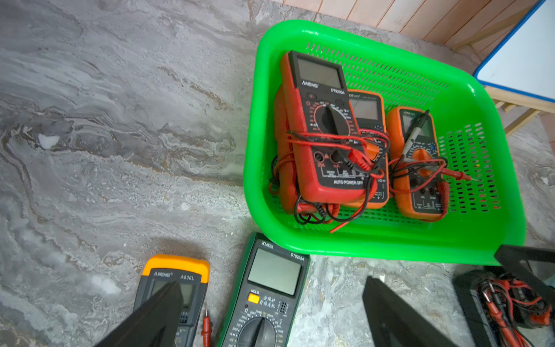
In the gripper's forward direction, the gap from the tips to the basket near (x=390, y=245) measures 8.8 cm.
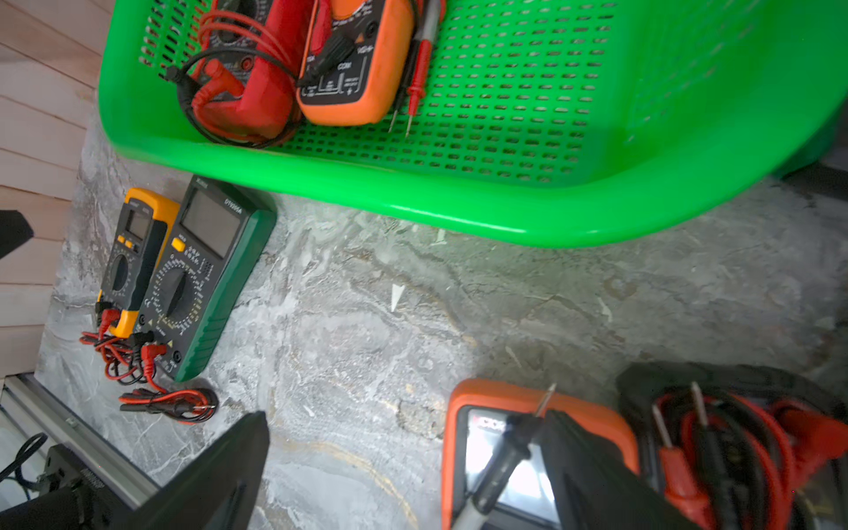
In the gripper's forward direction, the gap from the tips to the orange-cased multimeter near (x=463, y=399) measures 4.0 cm.
